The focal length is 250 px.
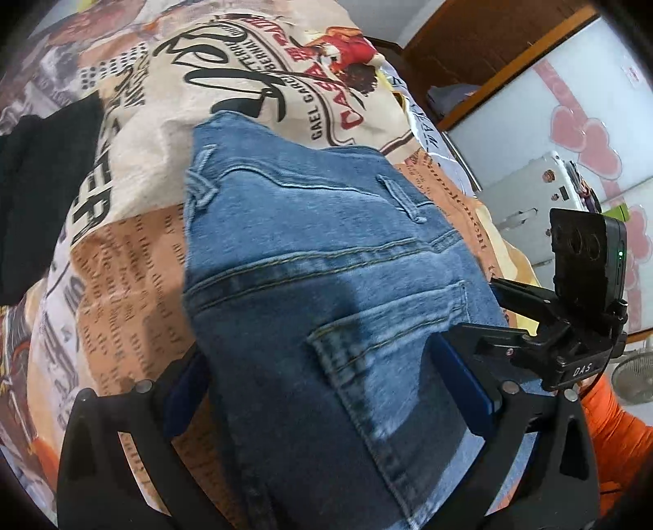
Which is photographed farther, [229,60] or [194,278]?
[229,60]

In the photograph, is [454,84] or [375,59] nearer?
[375,59]

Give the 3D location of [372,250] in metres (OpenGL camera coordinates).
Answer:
(0.021, 0.006, -0.113)

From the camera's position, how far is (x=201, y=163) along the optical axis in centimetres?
10.1

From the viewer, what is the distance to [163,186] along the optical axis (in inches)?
4.98

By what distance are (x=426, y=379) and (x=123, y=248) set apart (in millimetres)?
175

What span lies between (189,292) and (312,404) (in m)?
0.058

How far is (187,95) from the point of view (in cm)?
13.5

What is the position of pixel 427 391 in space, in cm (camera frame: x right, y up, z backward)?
(4.3, -5.5, -9.2)

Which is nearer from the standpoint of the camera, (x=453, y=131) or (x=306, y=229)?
(x=306, y=229)

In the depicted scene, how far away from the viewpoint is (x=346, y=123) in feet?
0.768

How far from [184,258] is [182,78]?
151 mm

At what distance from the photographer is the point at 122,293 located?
0.106 m

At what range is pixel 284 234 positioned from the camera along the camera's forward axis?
0.097 m

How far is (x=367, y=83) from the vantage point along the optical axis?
1.004ft

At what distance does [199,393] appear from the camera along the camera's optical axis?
7.6cm

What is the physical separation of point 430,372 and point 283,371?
0.065 metres

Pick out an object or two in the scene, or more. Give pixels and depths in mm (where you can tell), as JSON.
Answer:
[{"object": "white appliance", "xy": [530, 195], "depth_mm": 667}, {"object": "black folded garment", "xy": [41, 175]}, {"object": "orange sleeve", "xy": [612, 427]}, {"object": "printed blanket", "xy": [135, 253], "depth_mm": 119}]
